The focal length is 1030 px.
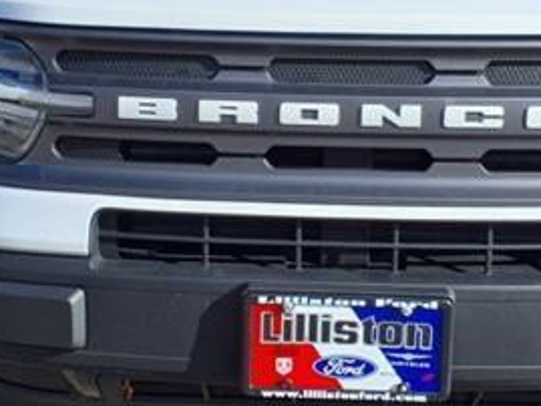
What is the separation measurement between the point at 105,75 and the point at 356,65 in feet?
1.62

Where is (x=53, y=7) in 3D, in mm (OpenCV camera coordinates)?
(-428, -386, 2004)

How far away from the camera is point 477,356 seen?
2.00m

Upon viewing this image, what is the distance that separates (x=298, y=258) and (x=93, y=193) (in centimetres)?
42

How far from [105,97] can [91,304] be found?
15.8 inches

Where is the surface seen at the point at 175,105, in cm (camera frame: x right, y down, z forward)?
(-18, -19, 197)

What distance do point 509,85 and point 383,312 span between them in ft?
1.64

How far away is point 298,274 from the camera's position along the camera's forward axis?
200 cm

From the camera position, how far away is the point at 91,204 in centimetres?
200

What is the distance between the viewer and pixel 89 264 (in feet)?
6.61

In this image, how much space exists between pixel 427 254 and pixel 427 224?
0.08m

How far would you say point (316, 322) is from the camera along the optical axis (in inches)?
78.2

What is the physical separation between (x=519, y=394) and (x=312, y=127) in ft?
2.29

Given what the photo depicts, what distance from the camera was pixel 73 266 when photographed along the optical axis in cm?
201

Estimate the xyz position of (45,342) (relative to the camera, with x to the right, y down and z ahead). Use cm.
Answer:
(-44, 27, 205)

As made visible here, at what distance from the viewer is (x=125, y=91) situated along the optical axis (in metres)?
1.98

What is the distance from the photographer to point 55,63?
6.64 feet

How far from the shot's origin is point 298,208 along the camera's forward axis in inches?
77.7
